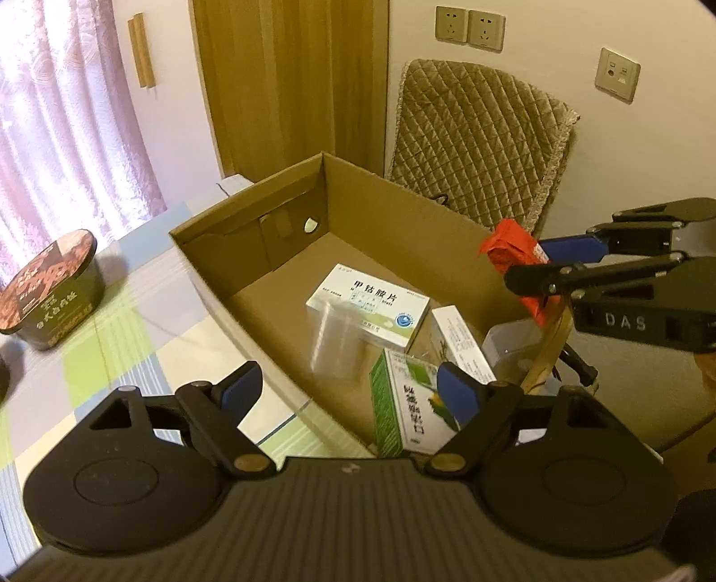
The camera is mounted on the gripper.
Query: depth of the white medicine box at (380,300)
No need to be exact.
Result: 36cm
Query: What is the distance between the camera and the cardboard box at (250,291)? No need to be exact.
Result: 41cm
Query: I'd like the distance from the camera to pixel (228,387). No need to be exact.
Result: 10cm
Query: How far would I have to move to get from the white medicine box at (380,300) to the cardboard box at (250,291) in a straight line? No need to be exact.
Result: 17cm
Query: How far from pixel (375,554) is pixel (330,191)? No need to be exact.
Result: 42cm
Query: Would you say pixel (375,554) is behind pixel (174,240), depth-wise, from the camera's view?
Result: No
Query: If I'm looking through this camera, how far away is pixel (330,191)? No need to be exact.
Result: 42cm
